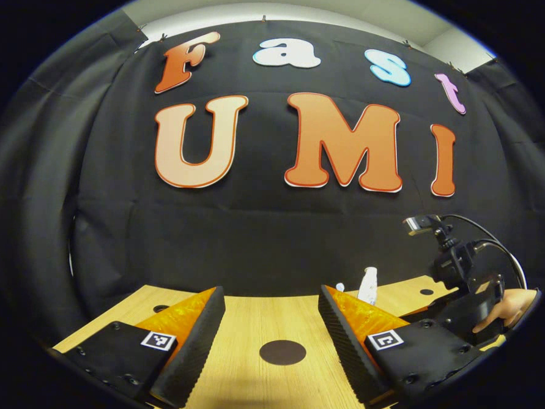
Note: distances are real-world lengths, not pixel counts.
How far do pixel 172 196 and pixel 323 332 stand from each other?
0.615 meters

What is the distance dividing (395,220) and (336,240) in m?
0.237

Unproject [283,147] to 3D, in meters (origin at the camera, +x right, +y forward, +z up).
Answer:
(0.033, 0.563, 0.194)

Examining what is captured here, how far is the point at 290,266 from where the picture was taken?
0.576 metres

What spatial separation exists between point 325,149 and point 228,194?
1.081 ft

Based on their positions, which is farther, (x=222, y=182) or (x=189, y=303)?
(x=222, y=182)

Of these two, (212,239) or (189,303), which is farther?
(212,239)

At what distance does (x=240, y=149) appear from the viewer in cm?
56.0

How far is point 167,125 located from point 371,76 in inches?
32.37

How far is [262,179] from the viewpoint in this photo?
0.564m

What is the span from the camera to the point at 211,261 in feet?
1.855

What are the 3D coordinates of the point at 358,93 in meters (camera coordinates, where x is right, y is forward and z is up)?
(0.318, 0.564, 0.468)

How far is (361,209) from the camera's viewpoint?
1.904ft

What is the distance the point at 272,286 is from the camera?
575 millimetres

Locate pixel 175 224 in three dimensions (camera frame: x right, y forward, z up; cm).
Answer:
(-30.6, 56.1, -7.0)

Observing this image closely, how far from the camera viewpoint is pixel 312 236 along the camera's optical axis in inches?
22.66

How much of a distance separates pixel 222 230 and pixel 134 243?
1.126 feet

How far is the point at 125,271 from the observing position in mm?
532

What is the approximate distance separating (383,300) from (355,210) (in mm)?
381

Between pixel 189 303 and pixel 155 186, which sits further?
pixel 155 186

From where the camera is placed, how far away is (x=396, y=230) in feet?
1.921
